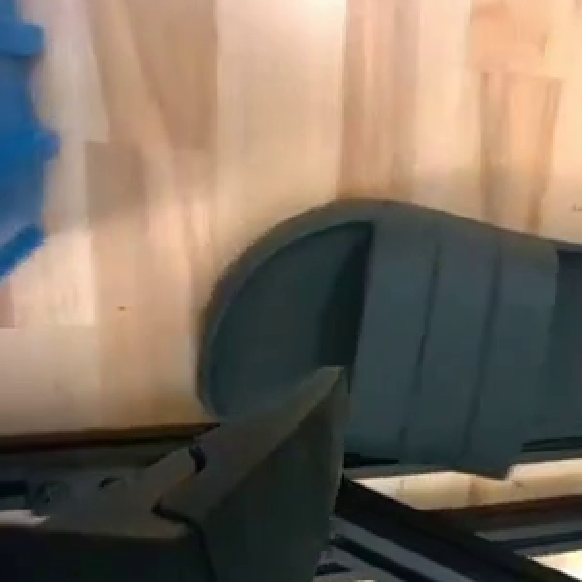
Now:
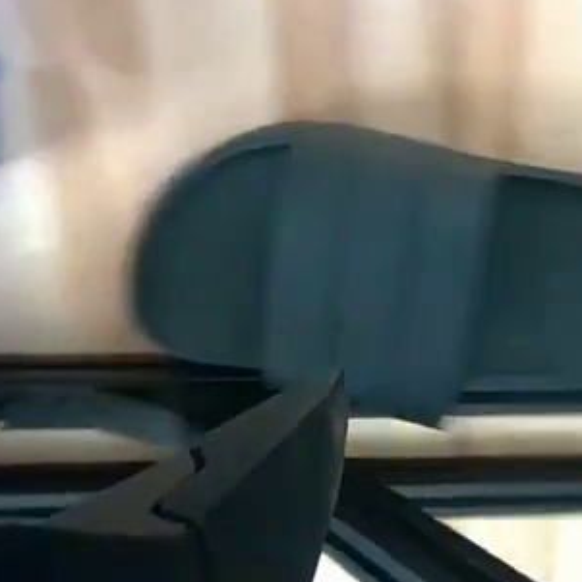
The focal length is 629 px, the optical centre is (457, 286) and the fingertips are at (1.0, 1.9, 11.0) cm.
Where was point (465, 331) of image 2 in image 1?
[530, 389]
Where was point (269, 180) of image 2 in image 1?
[342, 253]
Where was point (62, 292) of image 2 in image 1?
[110, 366]
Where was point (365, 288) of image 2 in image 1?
[446, 354]
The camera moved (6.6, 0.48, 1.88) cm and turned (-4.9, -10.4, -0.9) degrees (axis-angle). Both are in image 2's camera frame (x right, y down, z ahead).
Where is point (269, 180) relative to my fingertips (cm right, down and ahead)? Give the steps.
Match in image 1: (342, 253)
Lens distortion: small
With the camera's turn undone = (342, 253) rotated by (4.9, 10.4, 0.9) degrees = (458, 199)
Disparity in x = 458 - 269 = 189 px
Pixels from centre = 458 - 457 = 1 px
Depth = (focal length * move right - pixels from centre * move ahead) / disparity = (629 * 6.6 - 1 * 1.88) / 189 = (4151.4 - 1.88) / 189 = 4149.52 / 189 = 22.0 cm
Right of the camera = (x - centre x) * depth / focal length = (269 - 457) * 22.0 / 629 = -6.6 cm
Down from the camera = (y - centre y) * depth / focal length = (180 - 286) * 22.0 / 629 = -3.7 cm
Offset = (right, down, depth) - fingertips = (-6.6, -3.7, 22.0) - (1.0, 1.9, 11.0) = (-7.6, -5.6, 11.0) cm
If I closed now, would that point be between the fingertips? no
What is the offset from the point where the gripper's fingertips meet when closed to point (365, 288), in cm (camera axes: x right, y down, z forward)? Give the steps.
Match in image 1: (446, 354)
Lens distortion: small
With the camera's turn undone = (446, 354) rotated by (4.9, 10.4, 0.9) degrees = (560, 301)
Disparity in x = 560 - 365 = 195 px
Pixels from centre = 560 - 457 = 103 px
Depth = (focal length * move right - pixels from centre * move ahead) / disparity = (629 * 6.6 - 103 * 1.88) / 195 = (4151.4 - 193.64) / 195 = 3957.76 / 195 = 20.3 cm
Right of the camera = (x - centre x) * depth / focal length = (365 - 457) * 20.3 / 629 = -3.0 cm
Down from the camera = (y - centre y) * depth / focal length = (288 - 286) * 20.3 / 629 = 0.1 cm
Offset = (right, down, depth) - fingertips = (-3.0, 0.1, 20.3) - (1.0, 1.9, 11.0) = (-4.0, -1.8, 9.3) cm
If I closed now, would that point be between the fingertips? no
